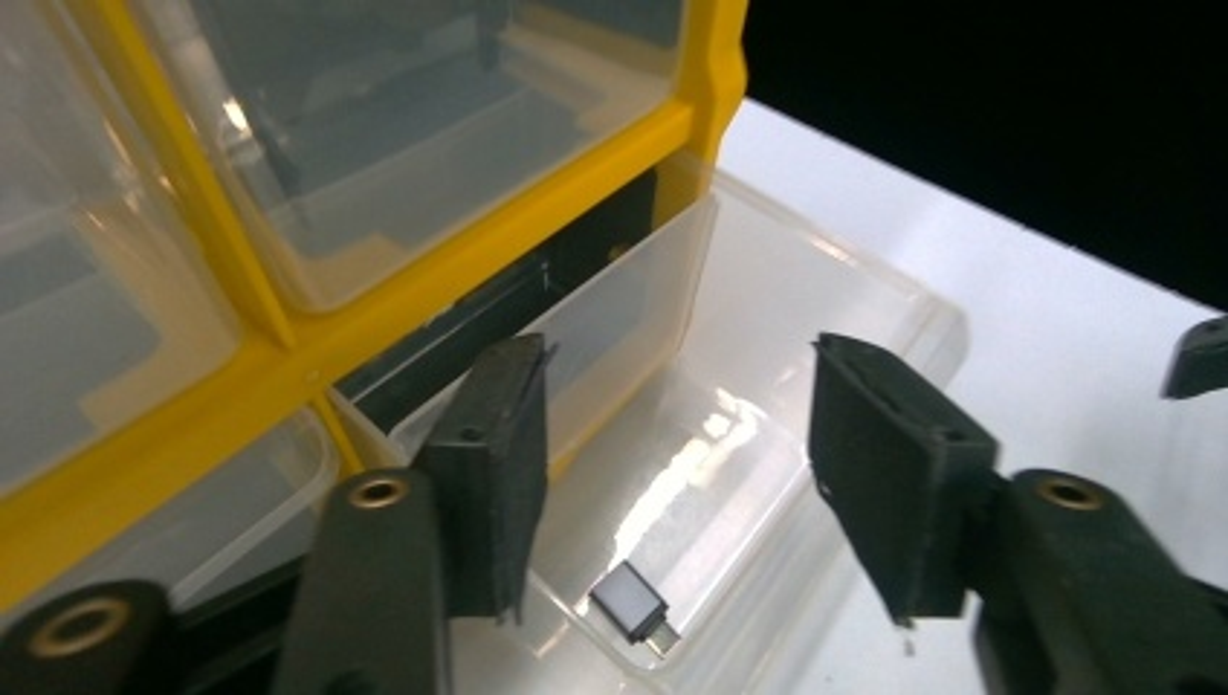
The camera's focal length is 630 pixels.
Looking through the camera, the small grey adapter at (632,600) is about 17.4 cm away.
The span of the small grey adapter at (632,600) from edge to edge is 1.3 cm.
